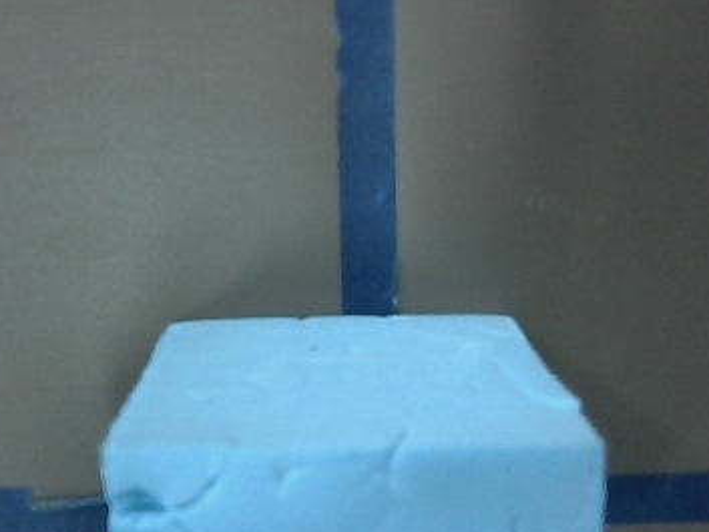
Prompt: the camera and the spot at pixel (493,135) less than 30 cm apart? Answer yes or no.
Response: yes

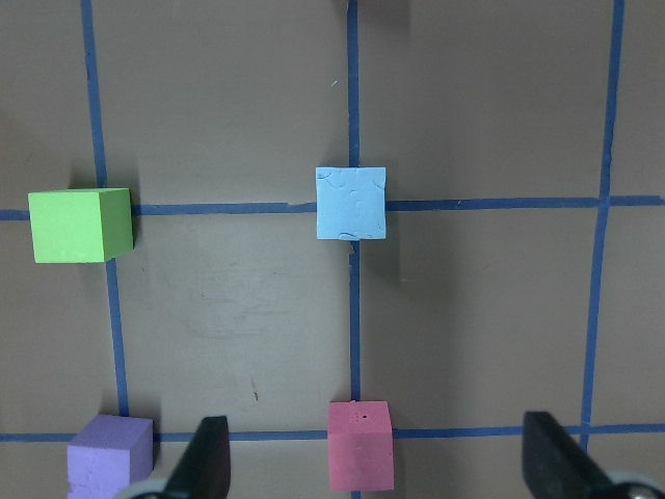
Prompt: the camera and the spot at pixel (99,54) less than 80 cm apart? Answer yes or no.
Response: yes

